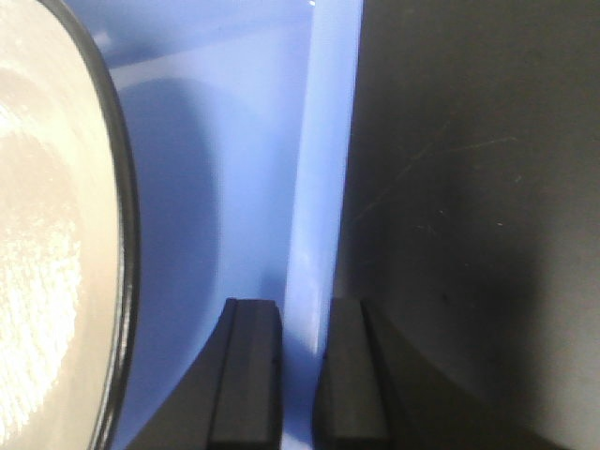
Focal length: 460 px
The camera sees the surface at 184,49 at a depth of 7.4 in.
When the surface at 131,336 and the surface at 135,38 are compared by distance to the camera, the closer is the surface at 131,336.
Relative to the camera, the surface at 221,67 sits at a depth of 7.2 in.
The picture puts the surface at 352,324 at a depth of 3.7 in.
